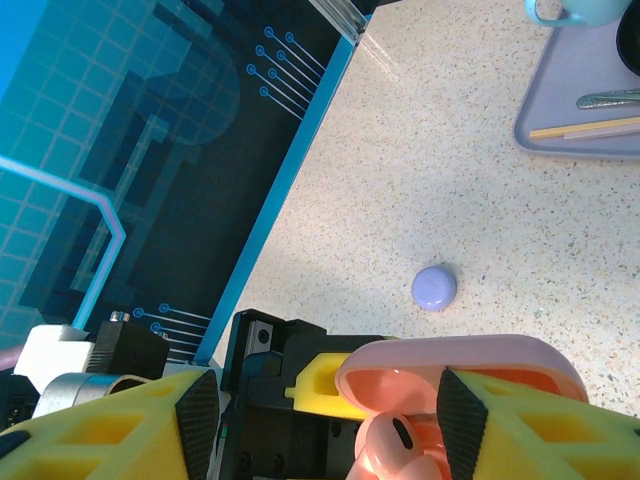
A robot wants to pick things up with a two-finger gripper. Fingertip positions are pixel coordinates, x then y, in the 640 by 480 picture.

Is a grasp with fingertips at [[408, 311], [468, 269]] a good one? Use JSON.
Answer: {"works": true}

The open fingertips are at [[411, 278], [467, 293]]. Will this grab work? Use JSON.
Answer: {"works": true}

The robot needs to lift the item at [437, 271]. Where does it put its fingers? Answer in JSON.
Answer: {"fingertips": [[421, 317], [451, 262]]}

